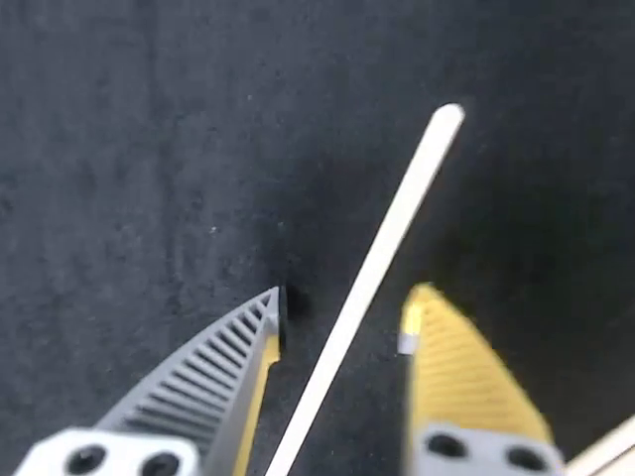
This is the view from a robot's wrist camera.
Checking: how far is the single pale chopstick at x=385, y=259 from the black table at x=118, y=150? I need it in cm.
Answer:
The distance separating the single pale chopstick at x=385, y=259 and the black table at x=118, y=150 is roughly 7.1 centimetres.
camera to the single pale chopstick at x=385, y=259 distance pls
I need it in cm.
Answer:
Relative to the camera, the single pale chopstick at x=385, y=259 sits at a depth of 11.6 centimetres.
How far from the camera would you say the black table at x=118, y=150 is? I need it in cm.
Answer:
The distance between the camera and the black table at x=118, y=150 comes out to 10.9 centimetres.
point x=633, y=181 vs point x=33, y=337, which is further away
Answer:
For point x=633, y=181 versus point x=33, y=337, the deeper object is point x=33, y=337.
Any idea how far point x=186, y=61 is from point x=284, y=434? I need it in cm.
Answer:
Point x=186, y=61 and point x=284, y=434 sit about 10.6 centimetres from each other.
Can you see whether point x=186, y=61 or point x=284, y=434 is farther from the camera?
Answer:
Between point x=186, y=61 and point x=284, y=434, the one lying at greater depth is point x=284, y=434.
